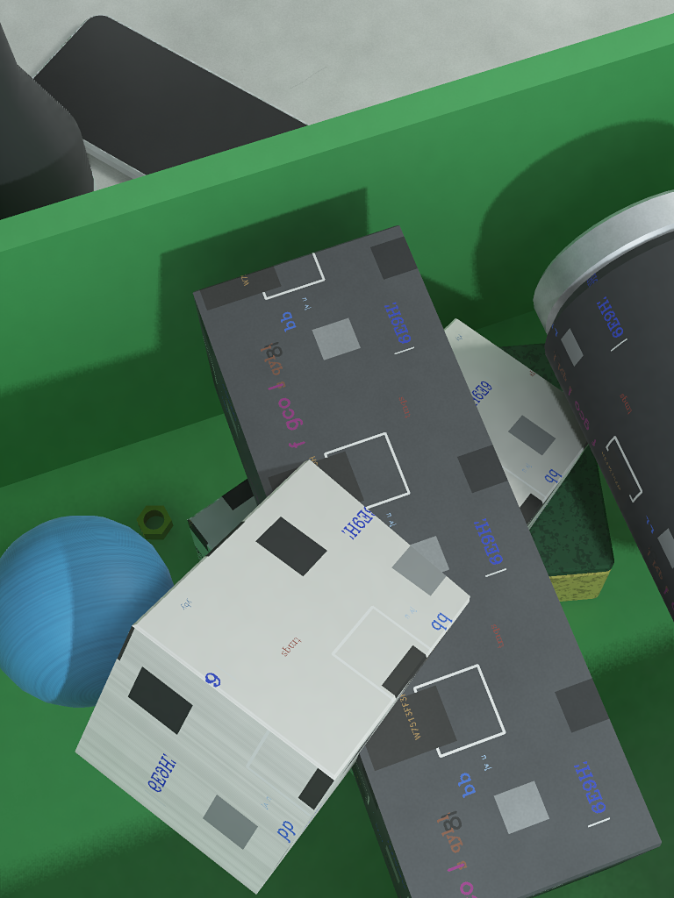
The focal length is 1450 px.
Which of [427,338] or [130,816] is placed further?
[130,816]

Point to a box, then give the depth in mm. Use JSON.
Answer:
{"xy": [511, 672], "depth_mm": 426}

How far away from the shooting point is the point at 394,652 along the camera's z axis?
0.407 meters

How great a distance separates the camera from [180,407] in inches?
24.05

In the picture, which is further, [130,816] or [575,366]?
[130,816]

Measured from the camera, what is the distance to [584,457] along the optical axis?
576mm

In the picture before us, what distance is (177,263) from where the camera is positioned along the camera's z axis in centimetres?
51.3

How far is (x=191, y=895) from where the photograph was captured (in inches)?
21.56

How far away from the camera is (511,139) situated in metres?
0.519

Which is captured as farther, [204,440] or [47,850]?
[204,440]

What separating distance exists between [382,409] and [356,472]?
2.2cm

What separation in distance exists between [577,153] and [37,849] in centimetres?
33.6

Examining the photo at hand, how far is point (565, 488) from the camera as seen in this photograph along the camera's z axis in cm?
57.1

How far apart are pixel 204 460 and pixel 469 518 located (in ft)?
0.670

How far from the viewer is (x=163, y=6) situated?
0.727m

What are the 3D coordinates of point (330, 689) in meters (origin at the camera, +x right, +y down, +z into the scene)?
(-0.002, 0.065, 0.389)

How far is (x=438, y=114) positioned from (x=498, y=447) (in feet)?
0.377

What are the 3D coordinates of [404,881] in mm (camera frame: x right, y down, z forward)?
(19, 124, 414)
